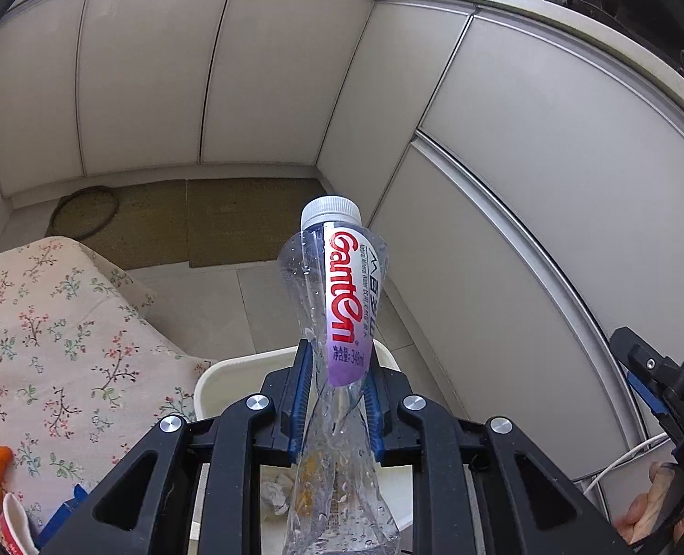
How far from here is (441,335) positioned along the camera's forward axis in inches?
21.90

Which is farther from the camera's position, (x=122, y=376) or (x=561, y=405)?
(x=561, y=405)

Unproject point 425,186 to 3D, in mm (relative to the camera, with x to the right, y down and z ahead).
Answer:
(171, -186, 548)

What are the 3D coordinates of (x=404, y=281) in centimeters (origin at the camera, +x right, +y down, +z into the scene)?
(14.2, 0.9, 64.6)

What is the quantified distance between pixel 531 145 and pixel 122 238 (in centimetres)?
93.0

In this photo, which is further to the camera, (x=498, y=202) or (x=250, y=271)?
(x=250, y=271)

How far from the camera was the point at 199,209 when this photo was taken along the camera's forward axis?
2.505 feet

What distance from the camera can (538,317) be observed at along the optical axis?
36.4cm

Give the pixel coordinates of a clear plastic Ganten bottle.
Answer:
[339, 292]

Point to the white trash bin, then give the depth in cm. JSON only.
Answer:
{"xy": [228, 375], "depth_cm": 25.8}

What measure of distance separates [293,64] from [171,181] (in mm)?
544

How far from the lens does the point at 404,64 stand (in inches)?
20.51

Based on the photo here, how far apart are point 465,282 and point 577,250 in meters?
0.225

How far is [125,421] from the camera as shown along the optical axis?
18.2 centimetres

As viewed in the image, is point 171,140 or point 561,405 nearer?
point 561,405

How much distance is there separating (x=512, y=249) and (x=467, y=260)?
99 mm

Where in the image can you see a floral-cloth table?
[38, 347]

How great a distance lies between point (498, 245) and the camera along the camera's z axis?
1.385 feet

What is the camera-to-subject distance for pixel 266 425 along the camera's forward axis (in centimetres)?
7.2

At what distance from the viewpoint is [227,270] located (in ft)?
2.171
